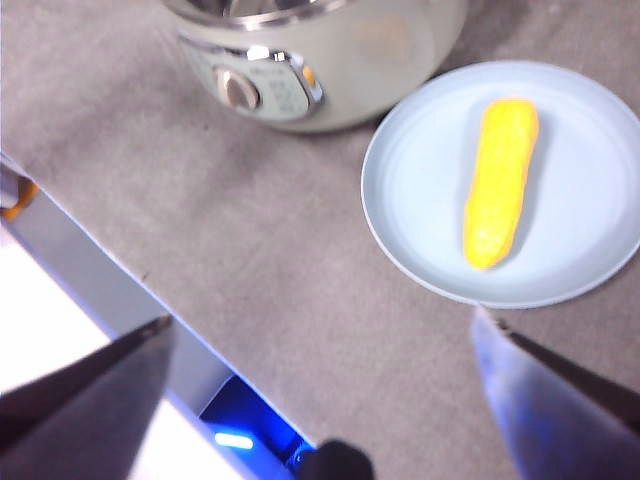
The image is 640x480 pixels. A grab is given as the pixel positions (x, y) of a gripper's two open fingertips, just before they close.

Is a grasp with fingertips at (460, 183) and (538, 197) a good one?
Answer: Yes

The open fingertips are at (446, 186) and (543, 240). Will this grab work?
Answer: Yes

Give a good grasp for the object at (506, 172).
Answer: [[457, 185], [539, 195]]

